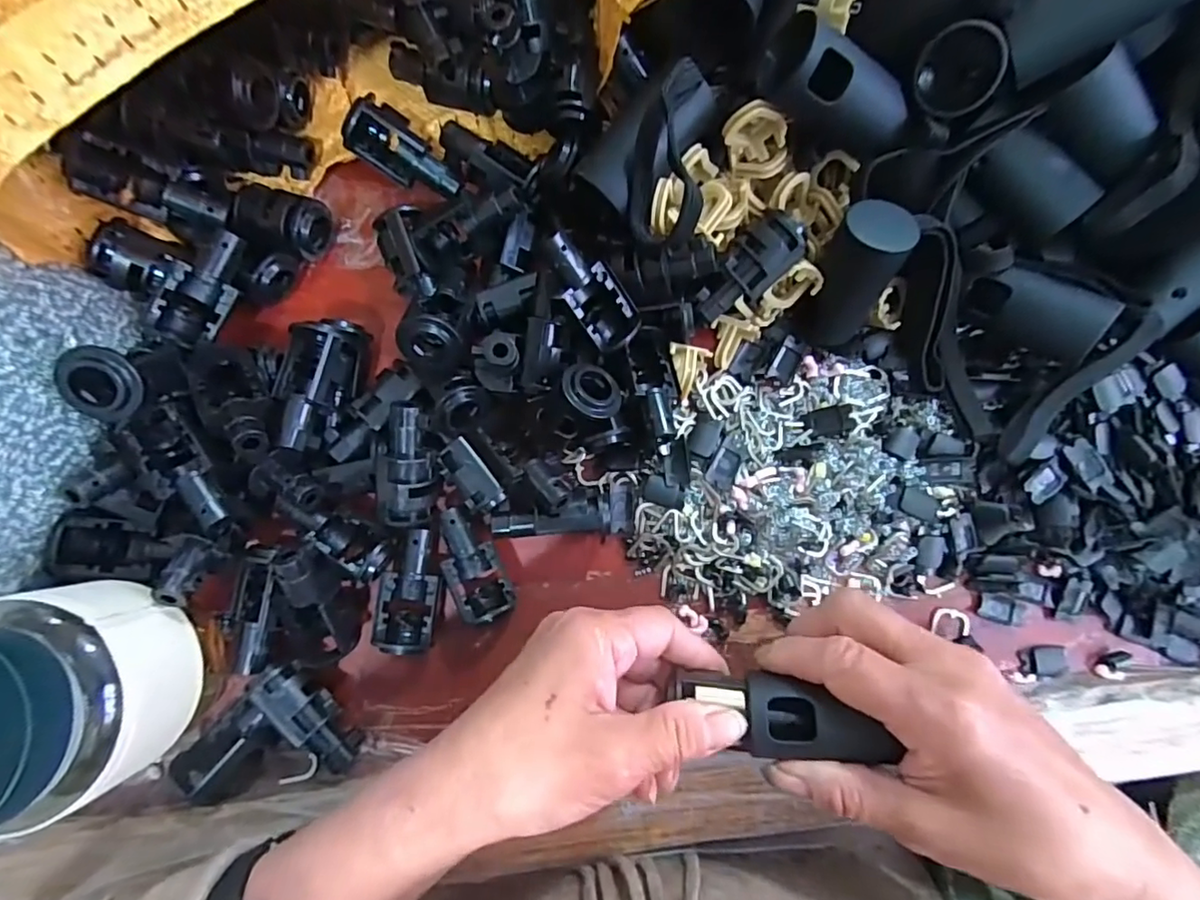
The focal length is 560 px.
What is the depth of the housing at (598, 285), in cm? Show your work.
Endpoints: (550, 235), (628, 343)
True span ≈ 5.6 cm
Apparent span = √((628 - 550)² + (343 - 235)²) = 133 px
Distance = focal length × true span / apparent span = 560 × 5.6 / 133 = 23.6 cm
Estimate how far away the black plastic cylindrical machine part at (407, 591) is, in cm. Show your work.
Endpoints: (422, 527), (398, 655)
True span ≈ 5.9 cm
Apparent span = √((422 - 398)² + (655 - 527)²) = 130 px
Distance = focal length × true span / apparent span = 560 × 5.9 / 130 = 25.4 cm
